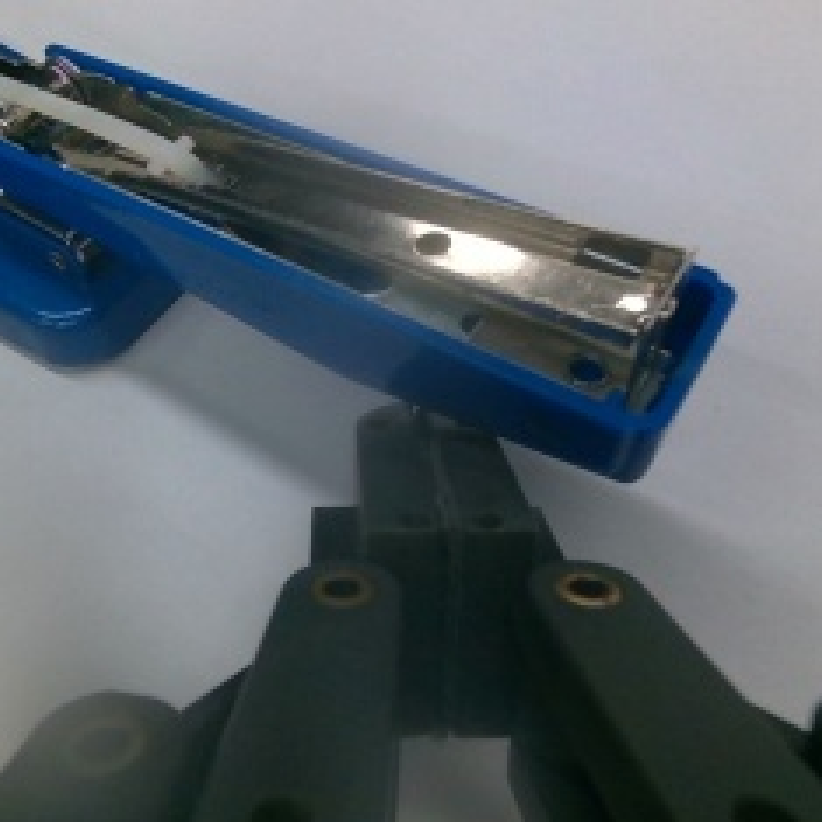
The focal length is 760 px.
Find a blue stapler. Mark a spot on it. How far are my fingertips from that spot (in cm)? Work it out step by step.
Where the fingertips would meet: pixel (409, 463), depth ≈ 11.2 cm
Blue stapler: pixel (54, 187), depth ≈ 11.2 cm
Ahead = object depth - fingertip depth = 11.2 - 11.2 = 0.0 cm
Right of the fingertips ≈ -5.2 cm
Down from the fingertips ≈ -4.1 cm
Straight-line distance = √(ahead² + right² + down²) = √(0.0² + (-5.2)² + (-4.1)²) = 6.6 cm
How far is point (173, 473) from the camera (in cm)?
11.8
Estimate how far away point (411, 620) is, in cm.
7.4
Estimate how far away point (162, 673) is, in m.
0.10
